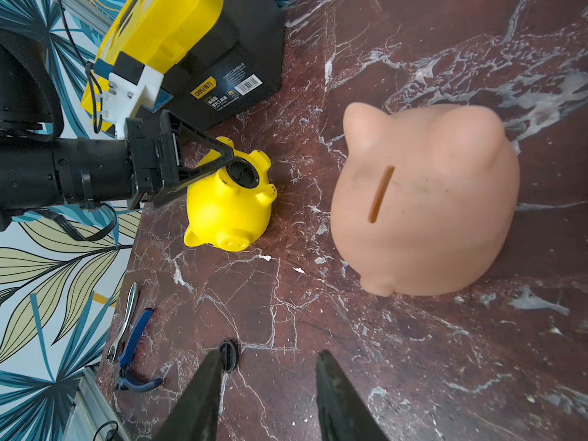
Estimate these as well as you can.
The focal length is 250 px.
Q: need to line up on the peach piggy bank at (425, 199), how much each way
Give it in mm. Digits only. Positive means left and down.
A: -81, -39
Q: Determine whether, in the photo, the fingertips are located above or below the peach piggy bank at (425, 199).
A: below
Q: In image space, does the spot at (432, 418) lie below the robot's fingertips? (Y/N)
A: Y
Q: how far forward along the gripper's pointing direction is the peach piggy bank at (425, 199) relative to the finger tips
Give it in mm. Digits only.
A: 59
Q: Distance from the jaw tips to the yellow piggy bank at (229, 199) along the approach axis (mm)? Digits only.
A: 175
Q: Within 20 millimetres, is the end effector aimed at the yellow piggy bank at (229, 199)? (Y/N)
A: N
